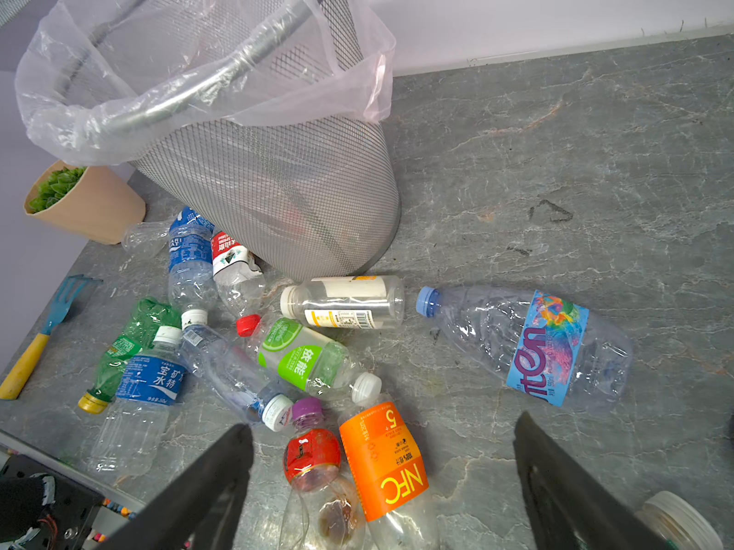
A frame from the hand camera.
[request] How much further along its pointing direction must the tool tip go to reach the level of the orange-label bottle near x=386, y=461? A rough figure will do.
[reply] 11cm
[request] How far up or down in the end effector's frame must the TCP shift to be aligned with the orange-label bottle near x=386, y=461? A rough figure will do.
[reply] down 18cm
